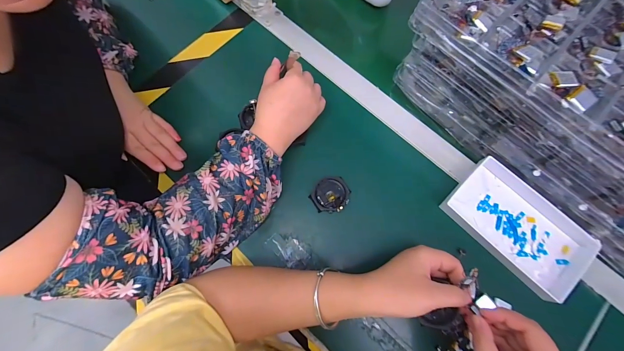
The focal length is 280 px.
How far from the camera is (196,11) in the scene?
49.1cm

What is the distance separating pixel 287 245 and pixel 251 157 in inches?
5.13

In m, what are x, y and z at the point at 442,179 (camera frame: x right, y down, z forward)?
(0.192, 0.006, 0.411)

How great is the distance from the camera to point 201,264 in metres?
0.337

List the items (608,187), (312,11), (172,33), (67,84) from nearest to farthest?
(608,187) < (67,84) < (172,33) < (312,11)

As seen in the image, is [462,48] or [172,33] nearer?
[462,48]

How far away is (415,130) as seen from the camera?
427 millimetres

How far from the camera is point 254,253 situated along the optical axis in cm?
37.4

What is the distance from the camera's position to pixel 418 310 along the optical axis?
0.871ft

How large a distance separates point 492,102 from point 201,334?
408mm

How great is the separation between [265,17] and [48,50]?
304mm

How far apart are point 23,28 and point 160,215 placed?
0.823 ft

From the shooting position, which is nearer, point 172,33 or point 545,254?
point 545,254

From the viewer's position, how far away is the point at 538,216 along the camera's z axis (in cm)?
39.0

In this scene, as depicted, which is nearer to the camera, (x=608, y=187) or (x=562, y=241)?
(x=608, y=187)

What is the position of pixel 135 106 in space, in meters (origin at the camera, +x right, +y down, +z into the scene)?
(-0.250, -0.098, 0.395)

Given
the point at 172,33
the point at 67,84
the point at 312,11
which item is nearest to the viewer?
the point at 67,84

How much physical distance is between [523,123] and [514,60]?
0.243 feet

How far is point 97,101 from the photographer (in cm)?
38.8

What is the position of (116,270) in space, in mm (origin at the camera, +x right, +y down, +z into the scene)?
(-188, 91, 269)

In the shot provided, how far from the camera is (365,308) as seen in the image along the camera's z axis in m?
0.278

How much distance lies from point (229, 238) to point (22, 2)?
27.8 centimetres

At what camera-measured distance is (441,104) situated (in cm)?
40.5
